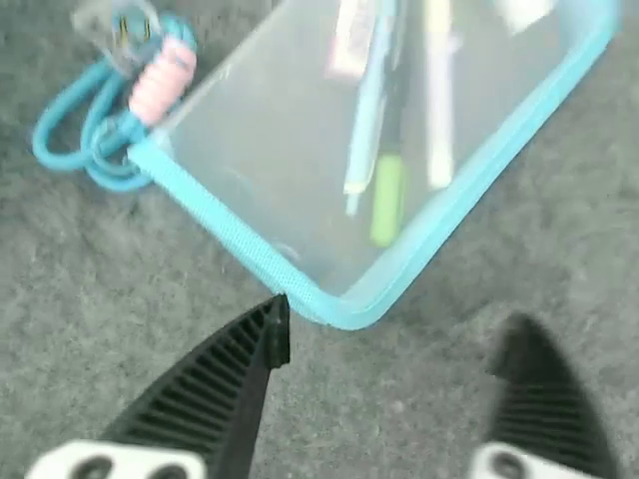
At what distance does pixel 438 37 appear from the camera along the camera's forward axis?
0.228 meters

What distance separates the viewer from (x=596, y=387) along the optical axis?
24.0 cm

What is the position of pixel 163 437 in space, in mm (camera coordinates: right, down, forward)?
(-30, 36, 81)

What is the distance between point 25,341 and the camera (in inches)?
7.86

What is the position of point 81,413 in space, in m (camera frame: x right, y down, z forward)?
(-0.111, 0.078, 0.202)

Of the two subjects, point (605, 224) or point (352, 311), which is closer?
point (352, 311)

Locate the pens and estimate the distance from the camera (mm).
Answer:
(389,191), 223 mm

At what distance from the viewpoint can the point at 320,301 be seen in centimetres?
19.4

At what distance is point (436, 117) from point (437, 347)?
0.381 feet

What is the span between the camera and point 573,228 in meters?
0.238

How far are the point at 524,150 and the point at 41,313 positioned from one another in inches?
9.64

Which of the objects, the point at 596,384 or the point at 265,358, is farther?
the point at 596,384

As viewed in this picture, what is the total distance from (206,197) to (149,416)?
0.131m

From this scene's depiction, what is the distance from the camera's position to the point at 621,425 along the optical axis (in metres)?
0.242

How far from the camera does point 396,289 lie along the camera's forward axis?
0.212 metres

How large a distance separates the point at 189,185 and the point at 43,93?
0.076 metres

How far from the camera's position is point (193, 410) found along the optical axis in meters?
0.088

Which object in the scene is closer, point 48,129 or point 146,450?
point 146,450
